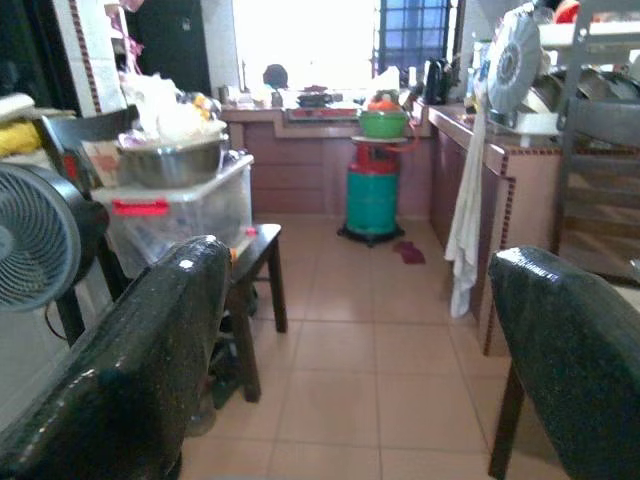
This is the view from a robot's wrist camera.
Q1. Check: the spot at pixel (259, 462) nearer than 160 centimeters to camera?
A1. Yes

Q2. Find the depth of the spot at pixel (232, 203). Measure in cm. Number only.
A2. 117.1

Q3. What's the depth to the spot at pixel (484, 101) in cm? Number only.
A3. 123.4

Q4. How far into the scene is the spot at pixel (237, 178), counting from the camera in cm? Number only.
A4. 118.3

